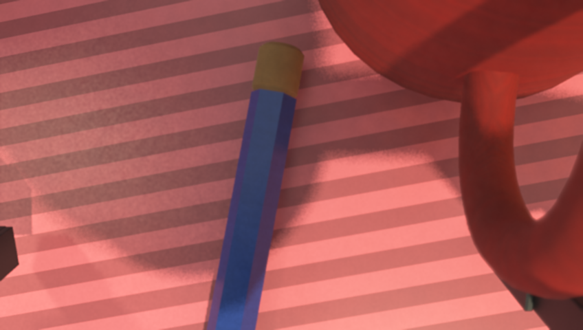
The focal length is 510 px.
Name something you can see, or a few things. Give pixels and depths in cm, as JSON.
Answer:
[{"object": "pencil", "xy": [256, 188], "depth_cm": 11.1}]

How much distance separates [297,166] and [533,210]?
0.179ft

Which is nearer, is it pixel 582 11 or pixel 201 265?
pixel 582 11

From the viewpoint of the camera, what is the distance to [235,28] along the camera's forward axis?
125 millimetres

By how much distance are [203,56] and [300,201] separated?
0.140 ft

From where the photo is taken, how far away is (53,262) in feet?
0.40

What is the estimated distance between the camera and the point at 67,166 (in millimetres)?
125

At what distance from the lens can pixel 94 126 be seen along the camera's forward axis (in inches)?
4.92

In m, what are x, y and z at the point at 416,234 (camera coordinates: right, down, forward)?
(0.029, 0.016, 0.117)

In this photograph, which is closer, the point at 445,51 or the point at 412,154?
the point at 445,51

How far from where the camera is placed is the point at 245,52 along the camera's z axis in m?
0.12

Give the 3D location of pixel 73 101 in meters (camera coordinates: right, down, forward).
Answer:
(-0.054, -0.016, 0.126)

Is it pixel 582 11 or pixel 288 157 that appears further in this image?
pixel 288 157

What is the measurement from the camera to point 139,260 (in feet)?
0.40

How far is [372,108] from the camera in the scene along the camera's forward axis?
121 millimetres

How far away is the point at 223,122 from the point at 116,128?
2.6 centimetres

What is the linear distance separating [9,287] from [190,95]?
0.06 metres

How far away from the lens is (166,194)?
0.12 metres
